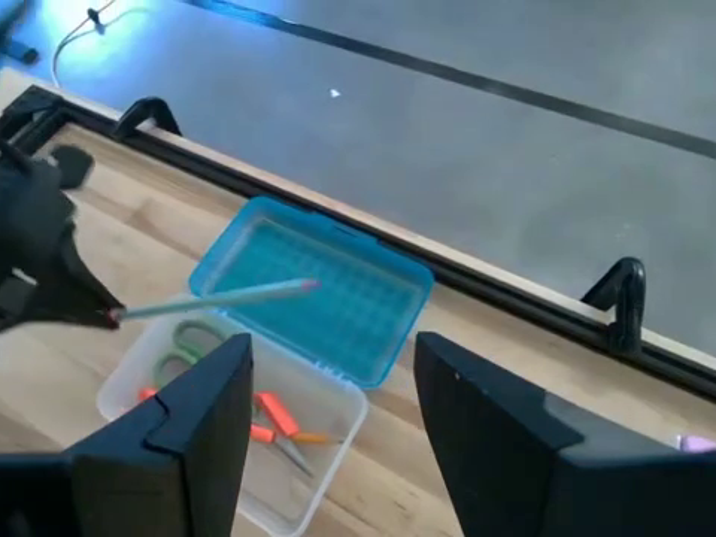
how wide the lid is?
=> 13.7 cm
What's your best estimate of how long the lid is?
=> 21.9 cm
